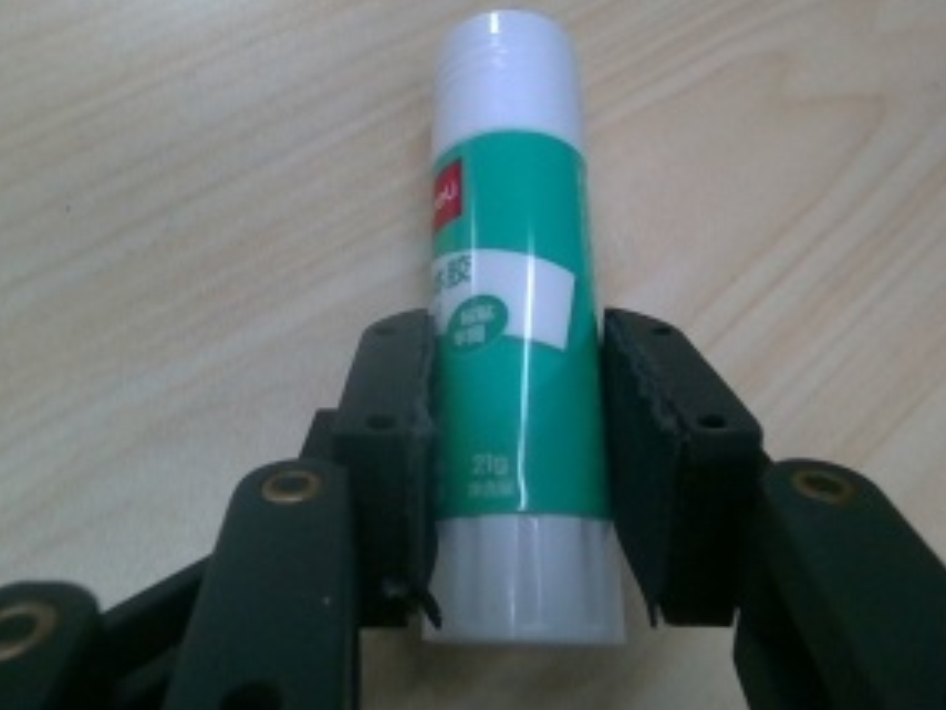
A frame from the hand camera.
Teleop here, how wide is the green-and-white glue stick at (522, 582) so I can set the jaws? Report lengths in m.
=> 0.021 m
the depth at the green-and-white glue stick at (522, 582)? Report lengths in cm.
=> 7.9 cm
